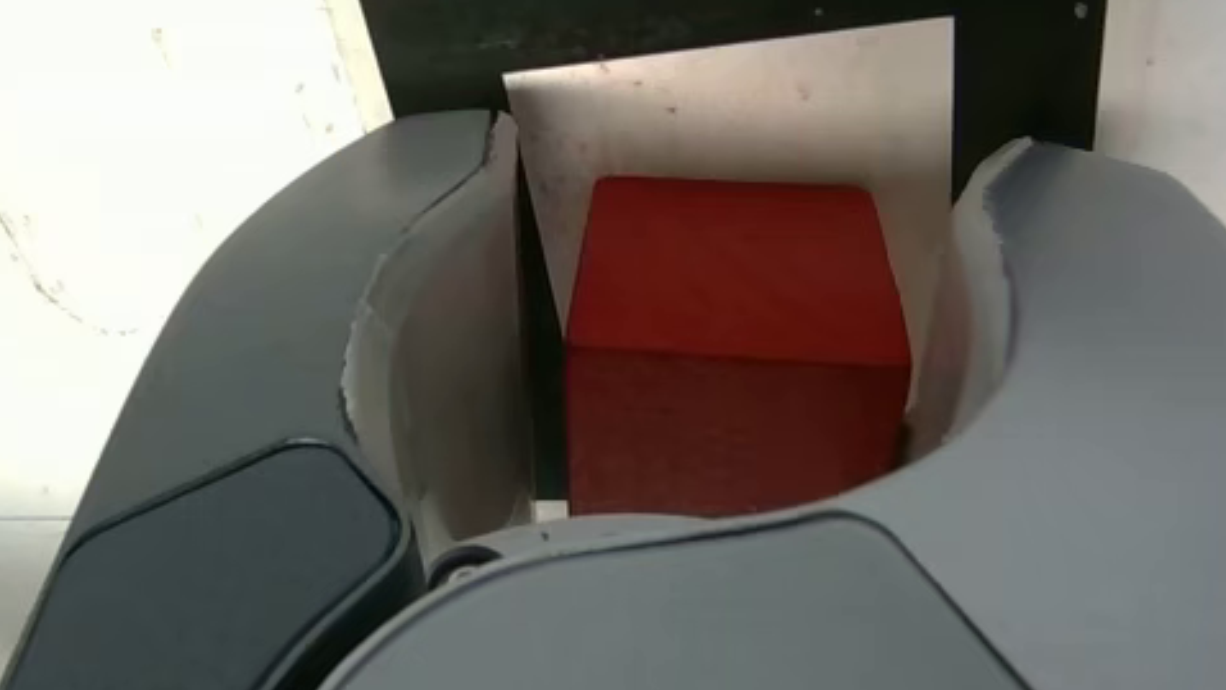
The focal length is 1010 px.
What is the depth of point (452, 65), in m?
0.146
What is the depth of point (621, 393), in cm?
12.1
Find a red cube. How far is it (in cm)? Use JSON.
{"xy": [734, 321], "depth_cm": 12.1}
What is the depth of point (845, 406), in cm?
11.6
